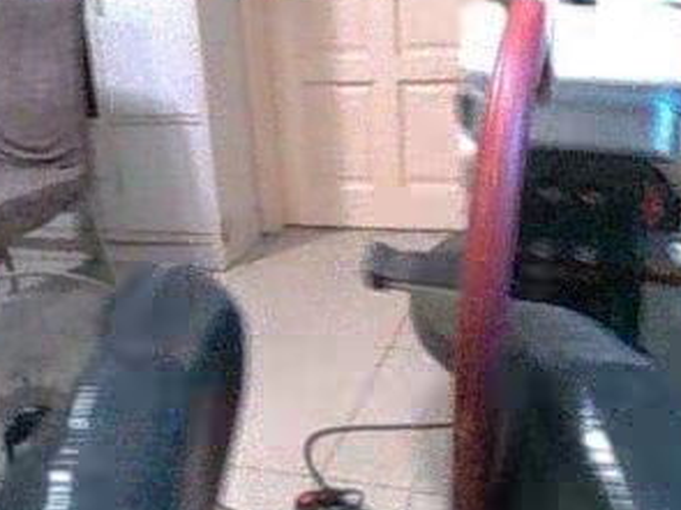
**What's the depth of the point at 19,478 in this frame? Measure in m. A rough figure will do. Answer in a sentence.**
Measured from the camera, the point at 19,478 is 0.06 m away.

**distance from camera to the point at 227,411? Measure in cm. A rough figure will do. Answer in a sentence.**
The distance from the camera to the point at 227,411 is 8 cm.

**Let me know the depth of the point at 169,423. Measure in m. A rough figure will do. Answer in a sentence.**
The distance from the camera to the point at 169,423 is 0.07 m.

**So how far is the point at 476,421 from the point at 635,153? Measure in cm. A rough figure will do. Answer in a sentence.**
A string stretched from the point at 476,421 to the point at 635,153 would measure 14 cm.

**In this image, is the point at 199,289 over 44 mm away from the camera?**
yes

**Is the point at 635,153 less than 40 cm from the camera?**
yes

